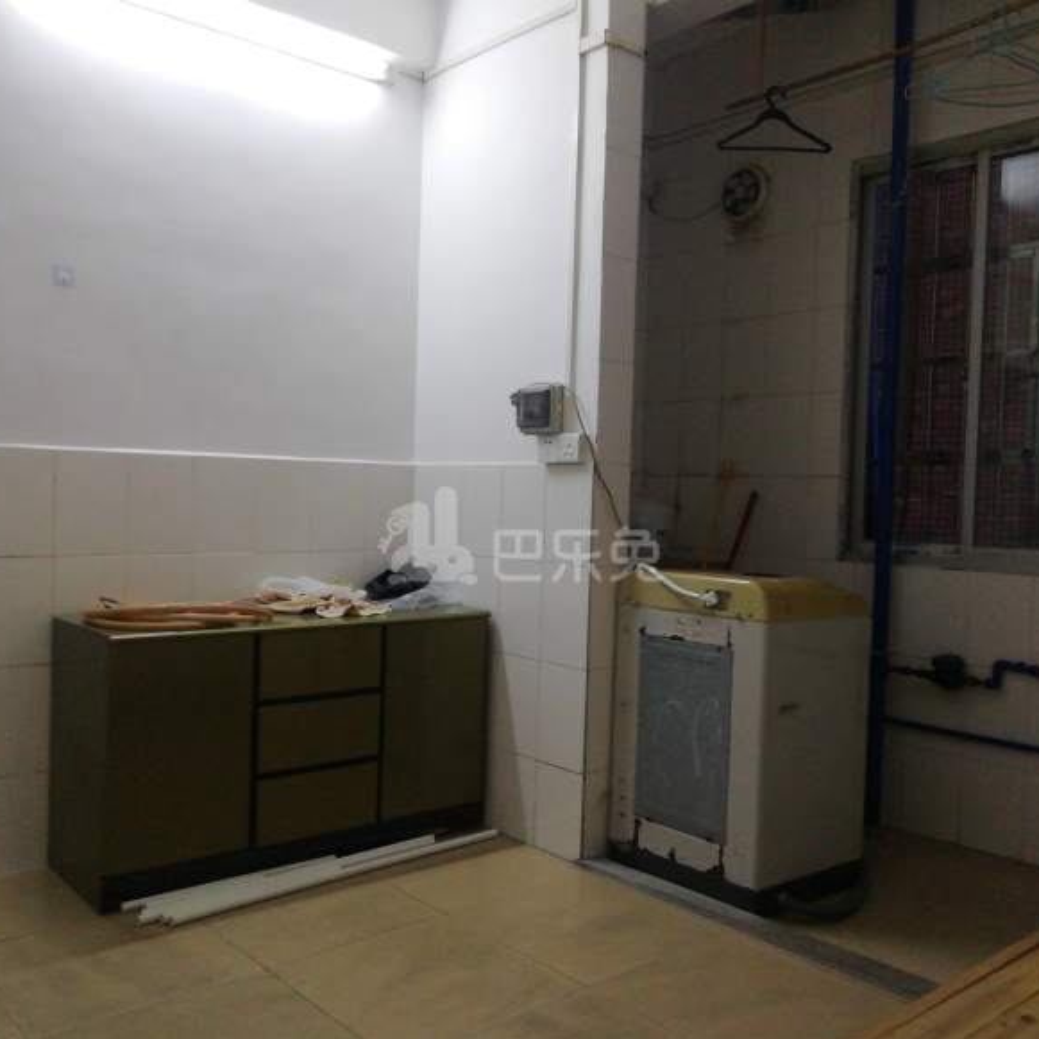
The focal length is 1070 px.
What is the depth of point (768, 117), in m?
3.71
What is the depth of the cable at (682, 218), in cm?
433.6
